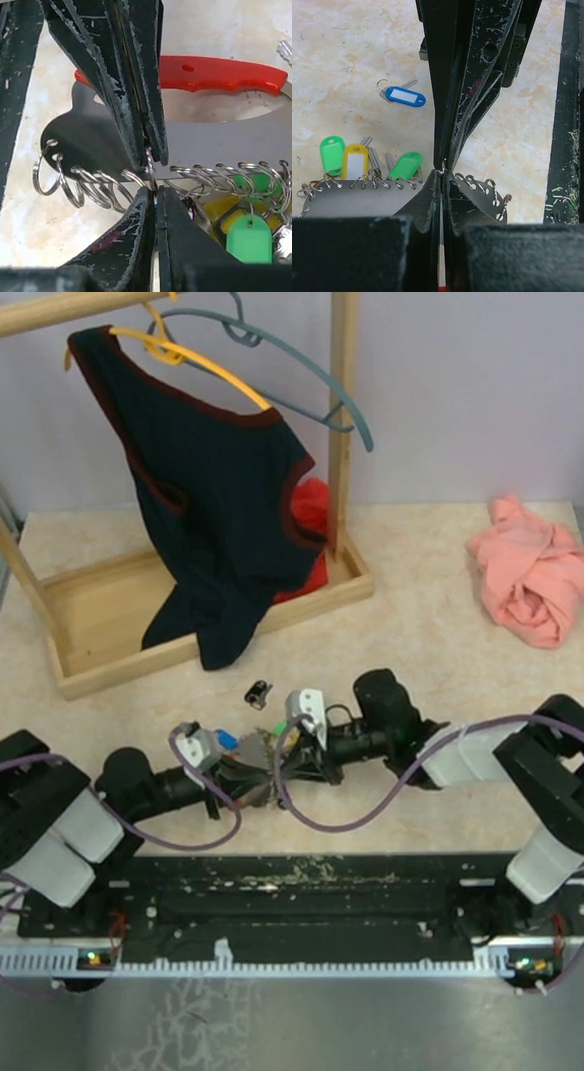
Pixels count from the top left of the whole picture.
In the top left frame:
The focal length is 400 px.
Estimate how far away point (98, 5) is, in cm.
11.8
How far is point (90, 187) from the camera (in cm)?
15.1
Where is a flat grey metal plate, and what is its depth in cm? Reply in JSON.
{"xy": [251, 138], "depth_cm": 17.3}
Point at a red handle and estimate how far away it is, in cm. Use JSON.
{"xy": [221, 74], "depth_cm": 21.4}
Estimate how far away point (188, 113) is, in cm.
22.9
